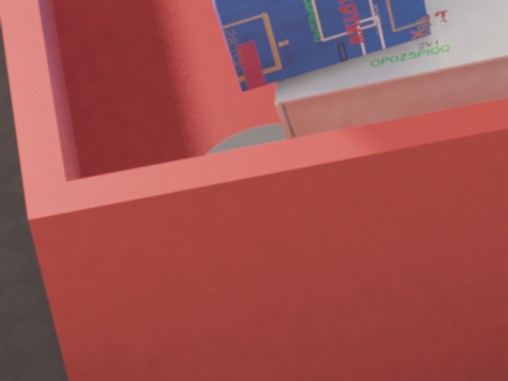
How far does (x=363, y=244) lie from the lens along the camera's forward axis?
0.610m

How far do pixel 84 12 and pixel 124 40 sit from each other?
0.024m

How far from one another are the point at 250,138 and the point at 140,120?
0.187 feet

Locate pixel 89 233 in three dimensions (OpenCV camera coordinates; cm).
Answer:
(-4.6, 1.2, 58.7)

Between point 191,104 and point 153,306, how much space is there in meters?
0.175

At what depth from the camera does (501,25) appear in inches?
25.89

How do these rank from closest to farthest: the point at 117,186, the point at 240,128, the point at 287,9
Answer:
the point at 117,186, the point at 287,9, the point at 240,128

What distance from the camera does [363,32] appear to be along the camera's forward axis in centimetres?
65.7

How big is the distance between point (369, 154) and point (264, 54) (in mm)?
83

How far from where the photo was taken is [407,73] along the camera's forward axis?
2.140 ft

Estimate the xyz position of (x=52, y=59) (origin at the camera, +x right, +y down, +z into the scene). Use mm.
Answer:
(-66, -43, 686)

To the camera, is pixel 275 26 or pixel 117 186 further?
pixel 275 26

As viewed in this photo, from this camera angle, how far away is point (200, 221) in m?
0.591

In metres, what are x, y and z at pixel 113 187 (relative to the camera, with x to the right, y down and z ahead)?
(-0.039, -0.001, 0.584)

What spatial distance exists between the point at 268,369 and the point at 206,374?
1.9 centimetres

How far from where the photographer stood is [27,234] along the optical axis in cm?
74.1

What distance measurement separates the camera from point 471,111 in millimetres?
592

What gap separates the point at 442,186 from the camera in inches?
23.57

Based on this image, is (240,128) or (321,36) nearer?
(321,36)

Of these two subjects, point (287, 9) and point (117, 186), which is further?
point (287, 9)

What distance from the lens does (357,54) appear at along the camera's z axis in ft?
2.174

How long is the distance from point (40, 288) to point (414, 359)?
14.4 cm

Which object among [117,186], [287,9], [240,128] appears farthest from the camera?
[240,128]
